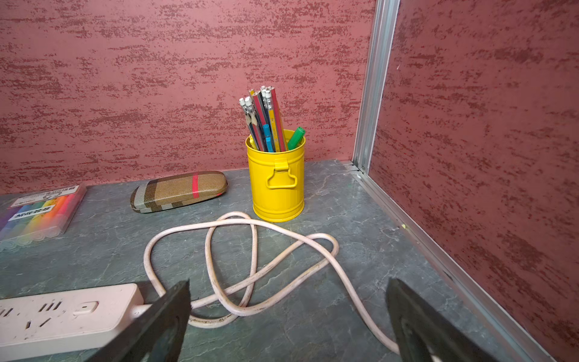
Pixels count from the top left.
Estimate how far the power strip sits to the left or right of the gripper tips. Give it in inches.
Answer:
7.8 in to the left
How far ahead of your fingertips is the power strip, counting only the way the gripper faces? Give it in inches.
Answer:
1.8 in
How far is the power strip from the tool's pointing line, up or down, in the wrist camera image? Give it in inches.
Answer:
4.1 in down
